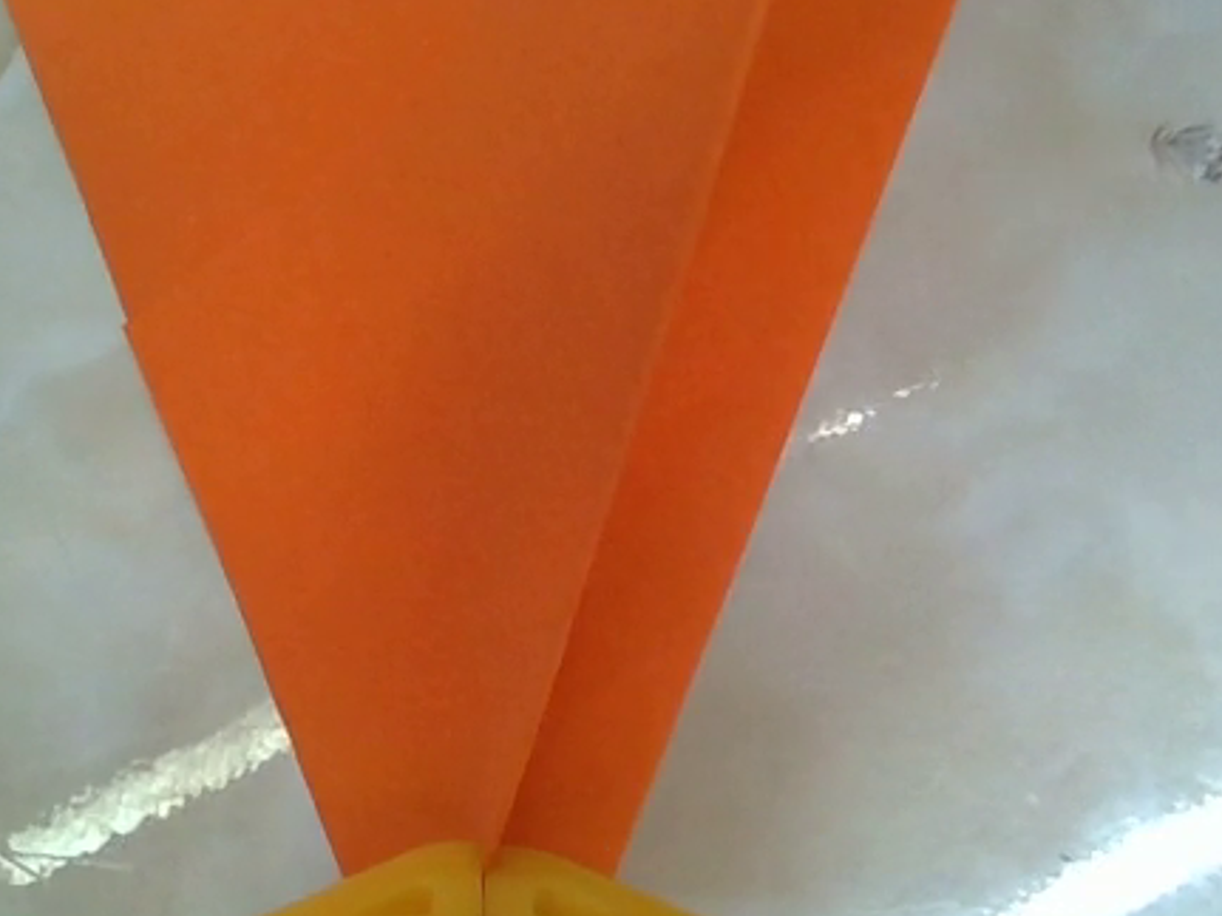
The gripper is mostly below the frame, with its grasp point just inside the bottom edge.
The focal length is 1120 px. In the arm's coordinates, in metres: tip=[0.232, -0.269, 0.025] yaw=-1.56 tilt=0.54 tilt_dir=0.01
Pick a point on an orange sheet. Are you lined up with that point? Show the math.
Orange sheet: at (392, 75)
Where the gripper would land: (486, 865)
Offset right in the image ≈ -0.010 m
Offset up in the image ≈ 0.078 m
Image right, in the arm's axes = (cos(yaw), sin(yaw)) = (cos(-1.56), sin(-1.56)) = (0.011, -1.000)
Image up, in the arm's axes = (-sin(yaw), cos(yaw)) = (1.000, 0.011)
Move = offset right · image right + offset up · image up = -0.010 · (0.011, -1.000) + 0.078 · (1.000, 0.011) = (0.078, 0.011) m
Goal = tip + move = (0.232, -0.269) + (0.078, 0.011) = (0.310, -0.258) m
Distance to move = √(0.078² + 0.011²) = 0.079 m
Lined up (within 0.02 m)? 0.079 ≥ 0.02, so no
